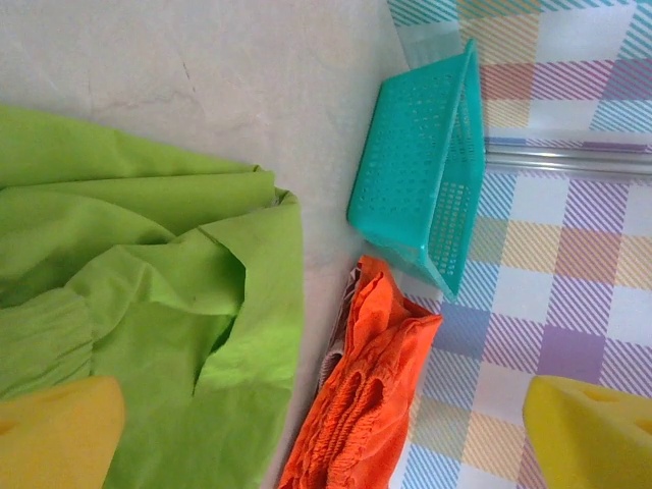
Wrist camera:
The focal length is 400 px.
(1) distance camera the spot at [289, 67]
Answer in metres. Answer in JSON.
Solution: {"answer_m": 0.320}
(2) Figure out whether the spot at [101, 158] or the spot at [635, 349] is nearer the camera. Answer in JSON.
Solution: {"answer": "spot at [101, 158]"}
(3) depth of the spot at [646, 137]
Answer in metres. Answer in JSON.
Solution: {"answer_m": 0.620}
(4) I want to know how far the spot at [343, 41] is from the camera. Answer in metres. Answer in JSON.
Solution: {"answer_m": 0.391}
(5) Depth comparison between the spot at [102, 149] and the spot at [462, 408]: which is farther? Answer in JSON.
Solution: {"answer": "spot at [462, 408]"}
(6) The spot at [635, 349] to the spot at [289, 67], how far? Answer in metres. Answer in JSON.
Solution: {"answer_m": 0.681}
